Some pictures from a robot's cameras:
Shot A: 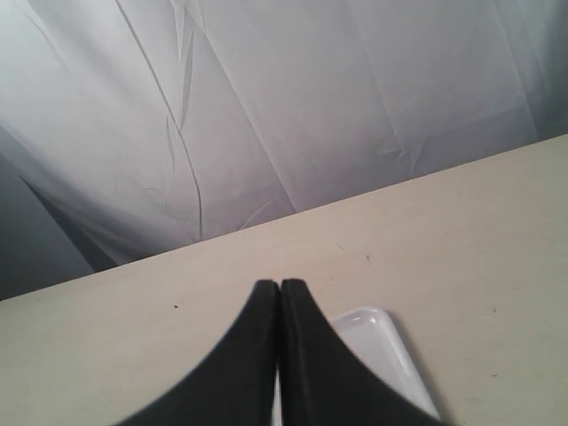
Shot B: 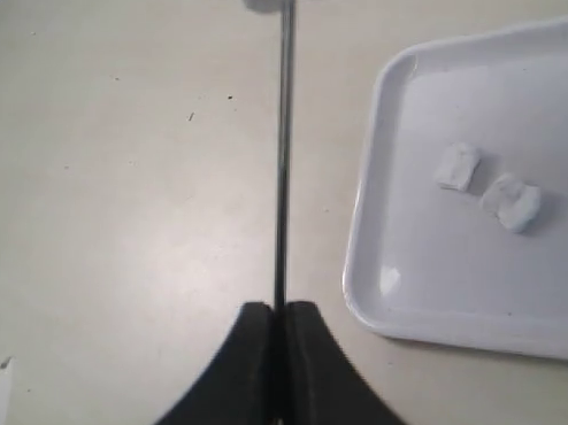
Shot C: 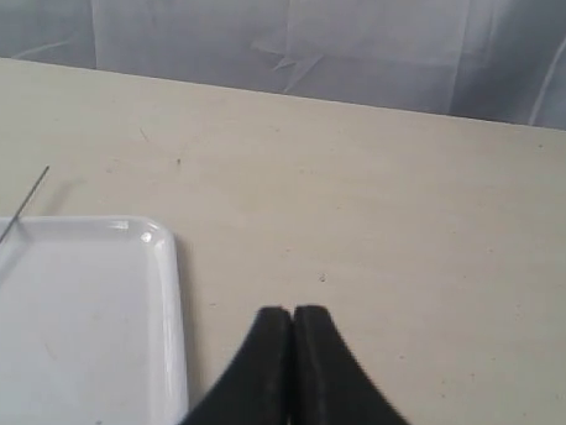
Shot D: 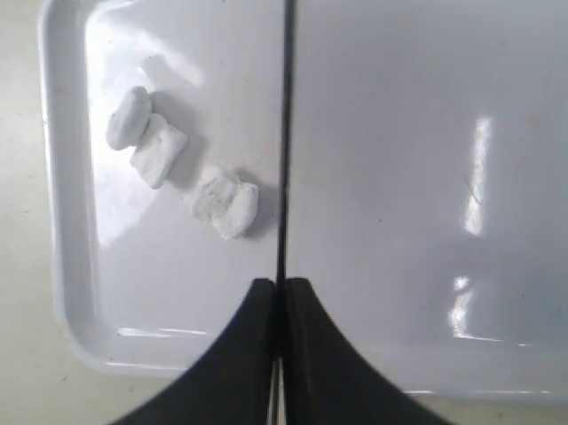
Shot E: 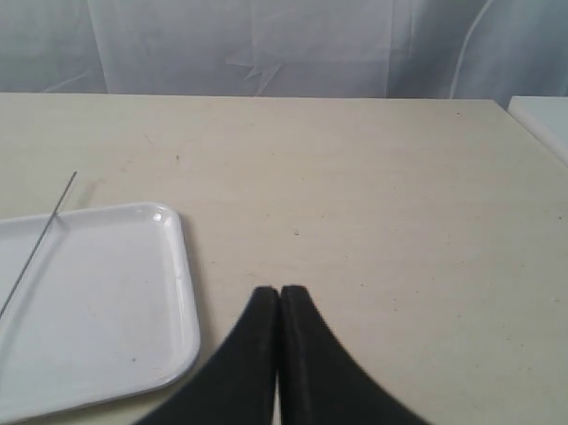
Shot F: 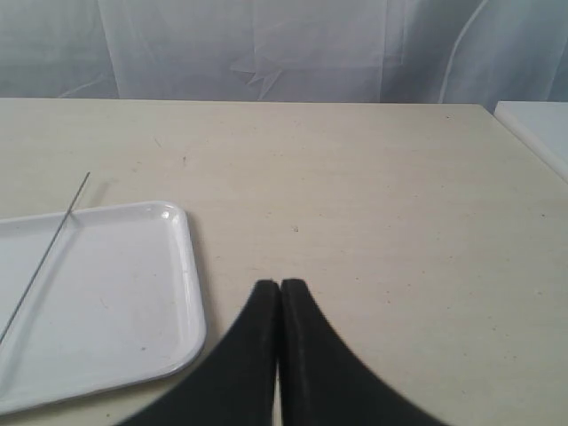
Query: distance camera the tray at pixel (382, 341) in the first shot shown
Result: It's roughly 46.9 centimetres from the lens.
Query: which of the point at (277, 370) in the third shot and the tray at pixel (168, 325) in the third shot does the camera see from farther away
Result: The farther one is the tray at pixel (168, 325) in the third shot.
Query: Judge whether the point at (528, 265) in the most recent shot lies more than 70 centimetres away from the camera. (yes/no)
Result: no
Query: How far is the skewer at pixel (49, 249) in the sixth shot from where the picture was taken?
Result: The skewer at pixel (49, 249) in the sixth shot sits about 38.0 centimetres away.
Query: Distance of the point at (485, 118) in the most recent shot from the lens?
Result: Depth: 63.9 centimetres.
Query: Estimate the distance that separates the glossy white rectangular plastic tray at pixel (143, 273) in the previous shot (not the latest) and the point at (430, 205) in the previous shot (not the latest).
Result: Best guess: 27.3 centimetres.
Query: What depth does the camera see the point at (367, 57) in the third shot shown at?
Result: About 76.4 centimetres.
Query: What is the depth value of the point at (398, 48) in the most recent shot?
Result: The camera is 73.9 centimetres from the point at (398, 48) in the most recent shot.
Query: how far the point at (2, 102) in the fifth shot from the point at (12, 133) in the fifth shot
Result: Roughly 10.4 centimetres in a straight line.
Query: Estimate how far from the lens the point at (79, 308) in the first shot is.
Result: That's 82.7 centimetres.
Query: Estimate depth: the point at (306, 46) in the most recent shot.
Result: Close to 73.6 centimetres.
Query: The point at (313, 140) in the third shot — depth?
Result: I'd estimate 59.2 centimetres.
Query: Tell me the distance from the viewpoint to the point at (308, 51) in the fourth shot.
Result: Somewhere near 18.2 centimetres.
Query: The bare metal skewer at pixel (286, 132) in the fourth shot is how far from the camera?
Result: 18.6 centimetres, roughly.
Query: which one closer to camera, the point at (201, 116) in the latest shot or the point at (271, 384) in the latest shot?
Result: The closer one is the point at (271, 384) in the latest shot.
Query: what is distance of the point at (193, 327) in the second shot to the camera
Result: Its depth is about 39.2 centimetres.
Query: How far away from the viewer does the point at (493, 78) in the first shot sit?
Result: It's 73.6 centimetres away.
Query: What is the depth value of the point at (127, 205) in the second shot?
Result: It's about 48.7 centimetres away.
